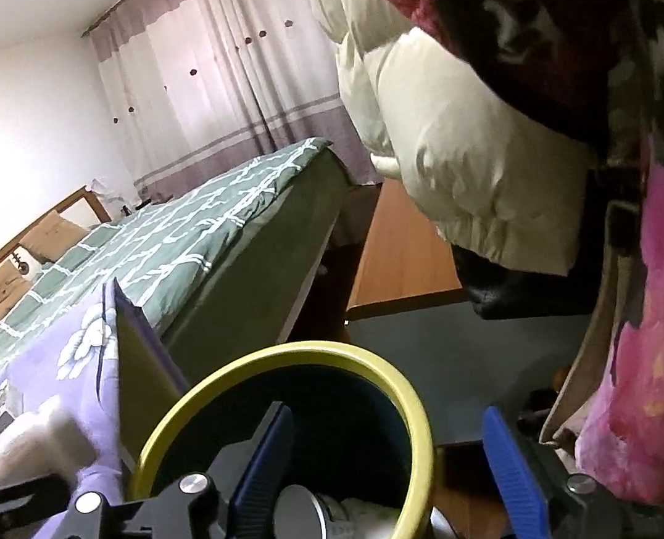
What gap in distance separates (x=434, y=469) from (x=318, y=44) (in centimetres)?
290.9

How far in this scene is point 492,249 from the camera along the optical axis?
6.82 inches

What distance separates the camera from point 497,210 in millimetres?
153

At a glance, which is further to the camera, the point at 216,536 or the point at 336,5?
the point at 336,5

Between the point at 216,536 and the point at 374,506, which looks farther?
the point at 374,506

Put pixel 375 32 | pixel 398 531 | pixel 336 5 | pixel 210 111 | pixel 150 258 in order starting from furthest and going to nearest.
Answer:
1. pixel 210 111
2. pixel 150 258
3. pixel 336 5
4. pixel 375 32
5. pixel 398 531

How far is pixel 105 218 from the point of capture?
2849 millimetres

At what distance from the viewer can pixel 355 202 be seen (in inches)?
98.27

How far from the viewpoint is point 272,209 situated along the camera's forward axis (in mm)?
1374

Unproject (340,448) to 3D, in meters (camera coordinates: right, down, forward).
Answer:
(0.005, 0.165, 0.325)

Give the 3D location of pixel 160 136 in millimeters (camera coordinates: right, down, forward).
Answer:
(-1575, -1224, 3044)

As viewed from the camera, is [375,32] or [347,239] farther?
[347,239]

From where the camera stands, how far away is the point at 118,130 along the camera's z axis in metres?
3.07

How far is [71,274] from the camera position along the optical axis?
201.1cm

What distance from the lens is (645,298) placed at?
0.249ft

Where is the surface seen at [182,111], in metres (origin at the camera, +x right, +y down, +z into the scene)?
(-1.314, -1.376, 2.911)

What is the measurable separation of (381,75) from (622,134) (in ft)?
0.43

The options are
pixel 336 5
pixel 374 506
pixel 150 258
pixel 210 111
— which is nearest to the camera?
pixel 336 5

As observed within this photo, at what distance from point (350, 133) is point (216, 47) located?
4.442 feet

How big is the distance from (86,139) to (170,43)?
43.03 inches

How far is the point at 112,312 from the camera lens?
16.47 inches

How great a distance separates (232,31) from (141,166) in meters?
1.50

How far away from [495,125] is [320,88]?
111.24 inches
